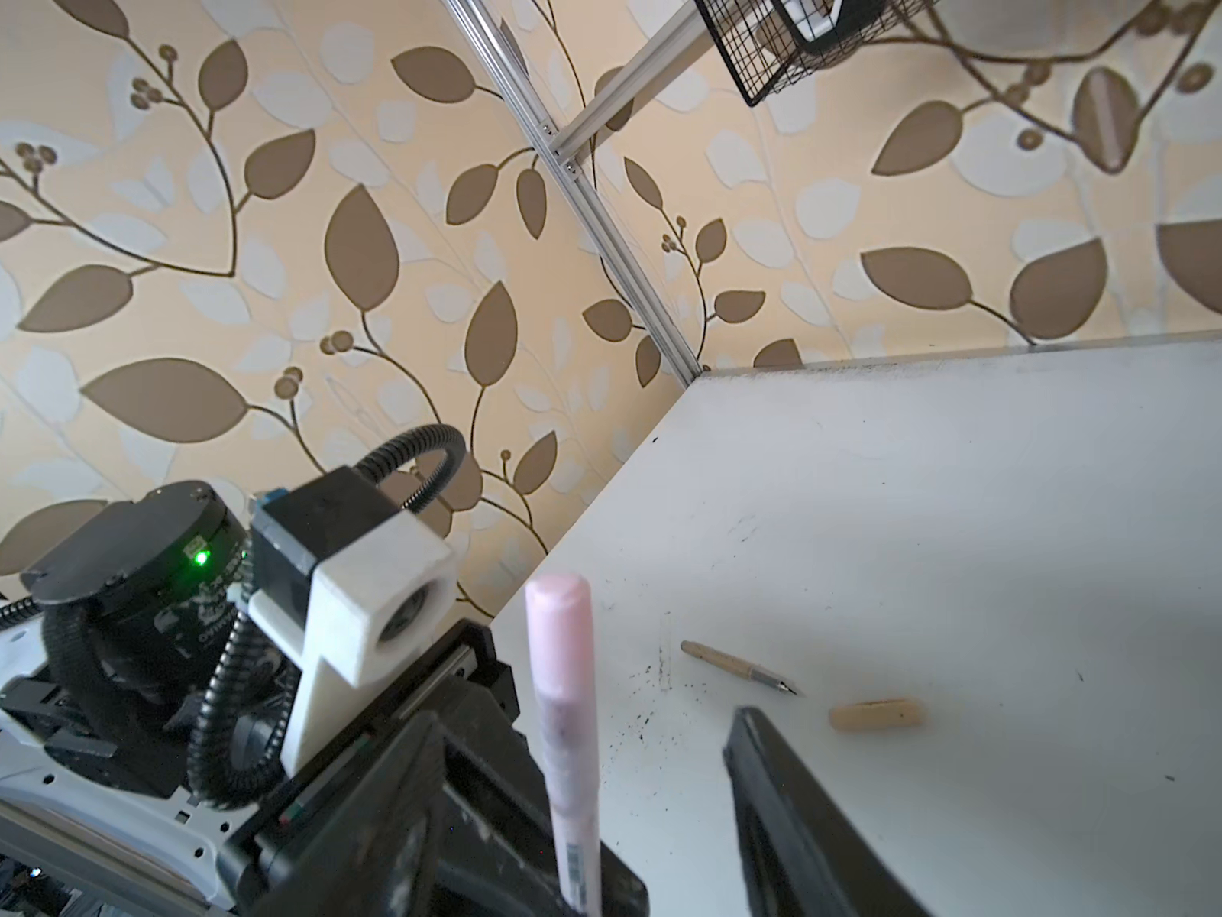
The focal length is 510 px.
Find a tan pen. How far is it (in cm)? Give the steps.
Position in the image: (724, 660)
Endpoints: (680, 643), (796, 690)
Apparent size = sqrt((796 - 680)^2 + (690 - 643)^2) = 125 px
True size: about 11.2 cm
Distance = focal length * true size / apparent size = 510 * 11.2 / 125 = 45.7 cm
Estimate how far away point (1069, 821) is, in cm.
26.2
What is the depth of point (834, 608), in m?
0.43
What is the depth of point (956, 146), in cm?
45.8
